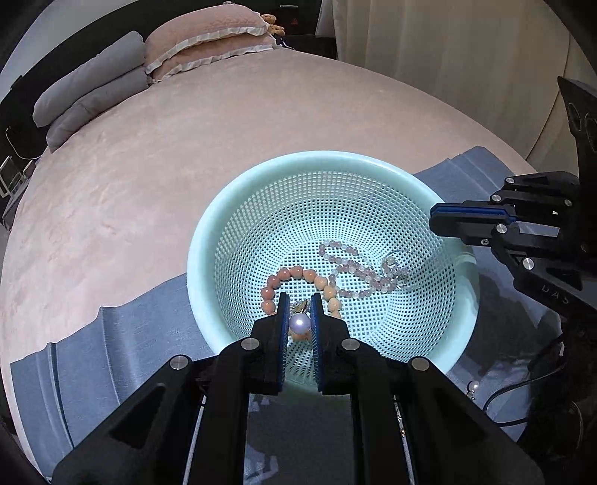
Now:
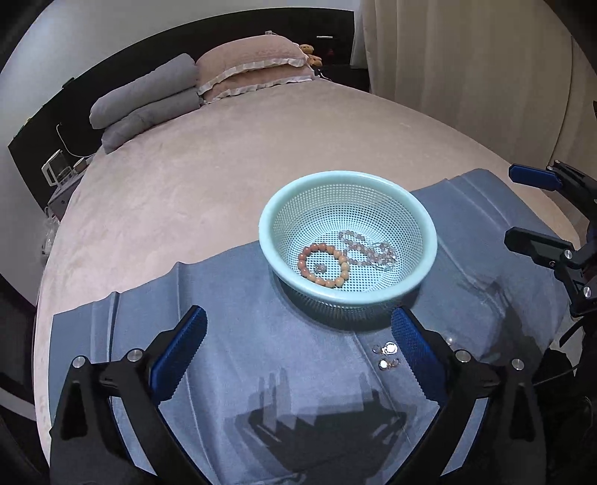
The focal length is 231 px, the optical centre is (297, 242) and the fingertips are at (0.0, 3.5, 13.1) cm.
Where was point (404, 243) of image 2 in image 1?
[416, 257]
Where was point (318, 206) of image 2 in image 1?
[286, 206]
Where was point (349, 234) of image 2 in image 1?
[335, 246]
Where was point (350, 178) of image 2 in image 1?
[329, 161]
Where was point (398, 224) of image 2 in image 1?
[404, 227]
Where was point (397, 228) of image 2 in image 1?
[402, 233]
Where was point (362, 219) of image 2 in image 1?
[352, 220]
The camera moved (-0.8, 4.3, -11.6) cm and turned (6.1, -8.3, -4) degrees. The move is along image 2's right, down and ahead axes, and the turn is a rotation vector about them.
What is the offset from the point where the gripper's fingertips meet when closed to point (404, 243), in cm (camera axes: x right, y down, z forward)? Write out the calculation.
Same point in image 1: (416, 257)
Lens distortion: large, but it mostly cancels out here
Corrected for the turn = (416, 257) rotated by (-6.1, 8.3, 4) degrees = (462, 295)
Disparity in x = 462 - 404 = 58 px
Pixels from centre = 462 - 297 = 165 px
Depth = (focal length · move right - pixels from centre · move ahead) / disparity = (231 · (-0.8) - 165 · (-11.6)) / 58 = (-184.8 - (-1914)) / 58 = 1729.2 / 58 = 29.8 cm
Right of the camera ≈ 14.8 cm
Down from the camera ≈ 0.2 cm
From the fingertips = (right, down, depth) - fingertips = (14.8, 0.2, 29.8) - (0.0, 3.5, 13.1) = (14.8, -3.3, 16.7) cm
Between the fingers? no
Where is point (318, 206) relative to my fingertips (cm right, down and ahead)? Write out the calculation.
Same point in image 1: (286, 206)
Lens distortion: small
Corrected for the turn = (286, 206) rotated by (-6.1, 8.3, 4) degrees = (321, 231)
Disparity in y = 231 - 206 = 25 px
Pixels from centre = 231 - 242 = -11 px
Depth = (focal length · move down - pixels from centre · move ahead) / disparity = (231 · 4.3 - (-11) · (-11.6)) / 25 = (993.3 - 127.6) / 25 = 865.7 / 25 = 34.6 cm
Right of the camera = (x - centre x) · depth / focal length = (318 - 297) · 34.6 / 231 = 3.1 cm
Down from the camera = (y - centre y) · depth / focal length = (206 - 242) · 34.6 / 231 = -5.4 cm
From the fingertips = (right, down, depth) - fingertips = (3.1, -5.4, 34.6) - (0.0, 3.5, 13.1) = (3.1, -8.9, 21.5) cm
Between the fingers? no
